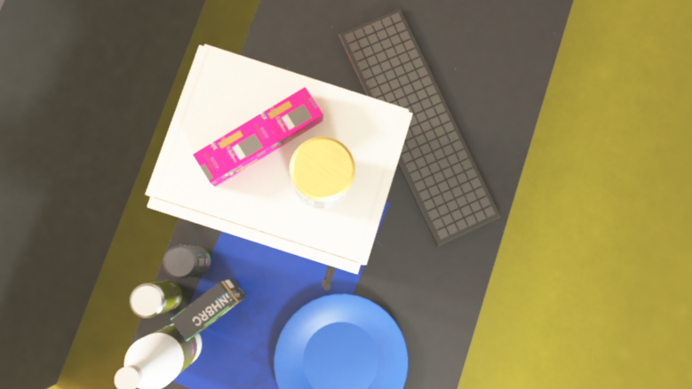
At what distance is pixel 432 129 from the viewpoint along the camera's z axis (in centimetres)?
108.8

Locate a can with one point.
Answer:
(155, 298)

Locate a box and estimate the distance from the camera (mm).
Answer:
(258, 137), 736 mm

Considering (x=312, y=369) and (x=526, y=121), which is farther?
(x=526, y=121)

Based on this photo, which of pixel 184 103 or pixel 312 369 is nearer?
pixel 184 103

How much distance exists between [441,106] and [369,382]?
0.513 m

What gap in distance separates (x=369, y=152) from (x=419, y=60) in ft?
1.270

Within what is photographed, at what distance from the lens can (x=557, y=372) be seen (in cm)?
184.0

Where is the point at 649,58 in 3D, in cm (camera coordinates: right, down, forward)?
(100.9, -45.3, 197.1)

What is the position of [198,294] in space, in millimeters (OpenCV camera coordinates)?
(-261, 176, 1044)

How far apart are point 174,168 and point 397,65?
1.652ft

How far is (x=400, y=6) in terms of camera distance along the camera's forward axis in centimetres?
112.5

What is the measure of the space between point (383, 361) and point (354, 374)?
5.5 centimetres

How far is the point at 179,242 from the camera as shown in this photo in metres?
1.053

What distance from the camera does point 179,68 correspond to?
1.871 meters

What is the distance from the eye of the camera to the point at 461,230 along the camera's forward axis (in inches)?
42.18

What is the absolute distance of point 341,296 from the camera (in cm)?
104.1

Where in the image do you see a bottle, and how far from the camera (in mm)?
(157,360), 812 mm

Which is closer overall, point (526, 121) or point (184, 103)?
point (184, 103)

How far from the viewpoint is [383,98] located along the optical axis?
1.086m
